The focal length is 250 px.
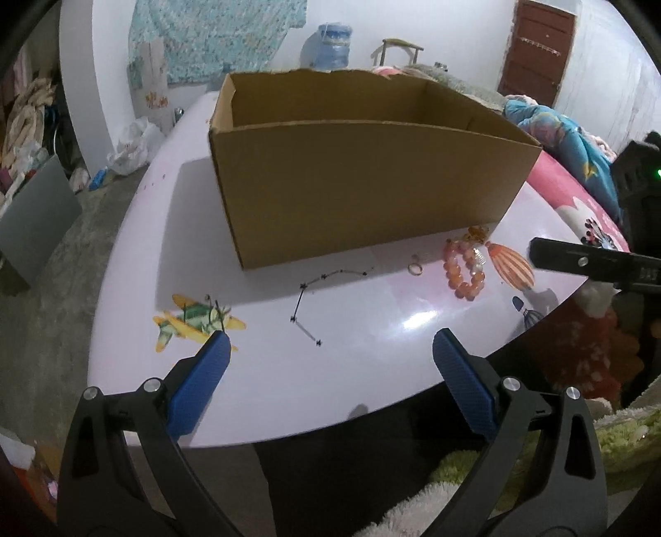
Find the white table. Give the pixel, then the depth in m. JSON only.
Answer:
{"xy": [256, 388], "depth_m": 0.136}

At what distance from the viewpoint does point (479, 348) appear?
0.535ft

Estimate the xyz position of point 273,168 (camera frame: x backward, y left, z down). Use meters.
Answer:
(-0.128, 0.032, -0.051)

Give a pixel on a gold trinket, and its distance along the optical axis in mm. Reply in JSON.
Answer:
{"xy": [476, 234], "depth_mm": 242}

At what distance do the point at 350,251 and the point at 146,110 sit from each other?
200.8cm

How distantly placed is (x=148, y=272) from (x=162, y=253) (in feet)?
0.075

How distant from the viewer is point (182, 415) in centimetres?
6.1

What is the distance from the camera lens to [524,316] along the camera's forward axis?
0.183m

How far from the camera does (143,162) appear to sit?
3.646 ft

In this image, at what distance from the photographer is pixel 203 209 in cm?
22.8

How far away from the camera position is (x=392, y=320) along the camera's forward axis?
174mm

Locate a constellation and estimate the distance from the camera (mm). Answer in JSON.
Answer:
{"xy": [303, 286], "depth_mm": 185}

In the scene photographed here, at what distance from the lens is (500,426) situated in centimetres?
4.6

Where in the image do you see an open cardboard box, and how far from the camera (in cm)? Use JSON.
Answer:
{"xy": [364, 198], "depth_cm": 16.7}

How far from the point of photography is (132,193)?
0.964m

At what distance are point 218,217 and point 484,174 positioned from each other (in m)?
0.245

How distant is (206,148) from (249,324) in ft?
0.931

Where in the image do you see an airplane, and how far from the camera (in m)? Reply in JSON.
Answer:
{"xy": [194, 324], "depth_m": 0.155}

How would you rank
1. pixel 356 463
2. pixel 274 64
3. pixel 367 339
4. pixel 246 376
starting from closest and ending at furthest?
pixel 356 463, pixel 246 376, pixel 367 339, pixel 274 64

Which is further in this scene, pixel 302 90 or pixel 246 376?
pixel 302 90

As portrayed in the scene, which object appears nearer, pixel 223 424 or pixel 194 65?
pixel 223 424

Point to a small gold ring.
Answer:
[414, 269]

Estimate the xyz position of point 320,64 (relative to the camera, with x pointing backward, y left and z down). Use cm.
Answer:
(-147.8, 9.3, -148.8)
